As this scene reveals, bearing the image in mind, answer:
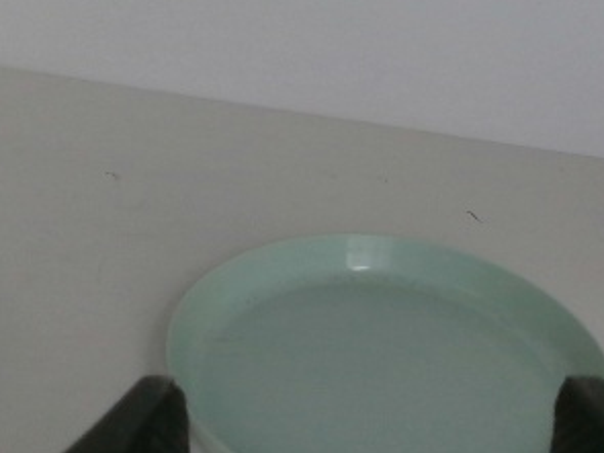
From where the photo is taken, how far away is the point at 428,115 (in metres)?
0.642

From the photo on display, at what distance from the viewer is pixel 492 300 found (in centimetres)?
46.1

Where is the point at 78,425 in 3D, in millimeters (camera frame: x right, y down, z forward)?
(-87, 77, 367)

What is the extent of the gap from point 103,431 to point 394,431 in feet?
0.960

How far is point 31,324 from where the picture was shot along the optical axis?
415 mm

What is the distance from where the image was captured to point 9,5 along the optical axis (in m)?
0.653

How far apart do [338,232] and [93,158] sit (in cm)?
15.7

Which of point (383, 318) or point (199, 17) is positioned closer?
point (383, 318)

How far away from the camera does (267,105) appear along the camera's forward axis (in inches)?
25.77

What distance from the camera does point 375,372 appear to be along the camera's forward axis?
409 millimetres

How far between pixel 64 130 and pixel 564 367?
337mm

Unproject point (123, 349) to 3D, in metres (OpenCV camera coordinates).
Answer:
(-0.077, 0.053, 0.407)

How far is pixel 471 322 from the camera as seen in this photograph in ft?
1.466

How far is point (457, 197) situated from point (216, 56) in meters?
0.202

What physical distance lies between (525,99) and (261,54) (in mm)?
184

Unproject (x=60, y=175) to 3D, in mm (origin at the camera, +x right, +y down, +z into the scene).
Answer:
(-137, -29, 532)

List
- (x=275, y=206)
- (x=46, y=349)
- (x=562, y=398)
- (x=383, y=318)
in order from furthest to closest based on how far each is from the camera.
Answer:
(x=275, y=206) > (x=383, y=318) > (x=46, y=349) > (x=562, y=398)

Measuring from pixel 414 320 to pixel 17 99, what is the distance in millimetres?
323

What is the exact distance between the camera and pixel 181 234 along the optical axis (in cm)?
49.1

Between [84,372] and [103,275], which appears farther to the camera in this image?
[103,275]

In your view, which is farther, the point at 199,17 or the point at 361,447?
the point at 199,17

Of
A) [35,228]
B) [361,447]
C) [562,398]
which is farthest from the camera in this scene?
[35,228]

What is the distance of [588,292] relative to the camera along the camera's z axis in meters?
0.484
